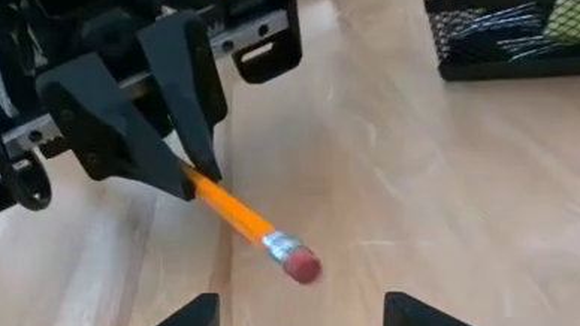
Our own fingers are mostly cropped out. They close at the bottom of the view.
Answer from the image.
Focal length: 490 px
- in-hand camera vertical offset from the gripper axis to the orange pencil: up 0.012 m
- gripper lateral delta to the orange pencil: left 0.002 m
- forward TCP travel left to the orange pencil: 0.006 m
